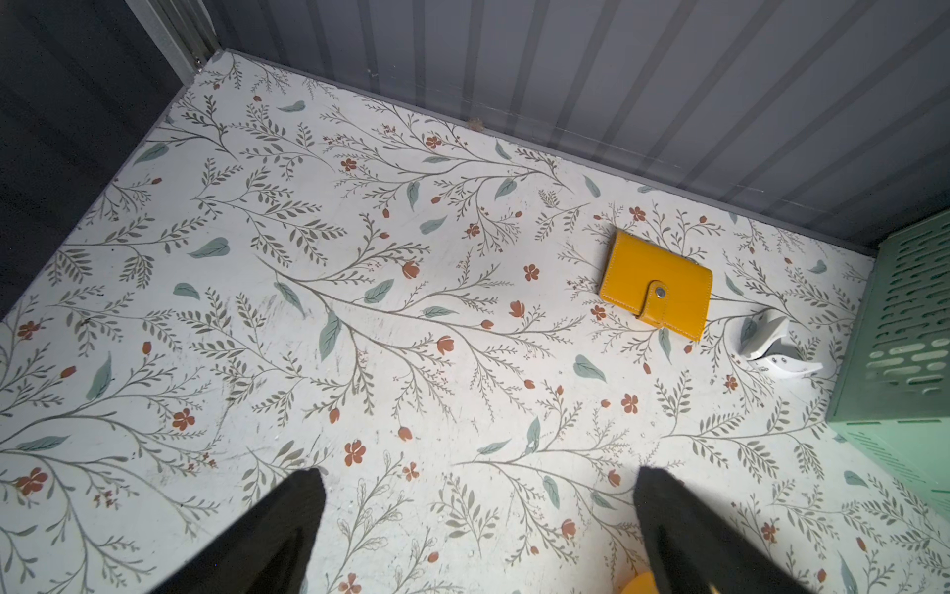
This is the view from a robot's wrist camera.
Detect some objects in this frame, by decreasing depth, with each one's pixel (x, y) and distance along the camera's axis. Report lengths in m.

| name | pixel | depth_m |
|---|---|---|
| yellow wallet | [663, 288] | 0.320 |
| white plastic clip | [764, 349] | 0.308 |

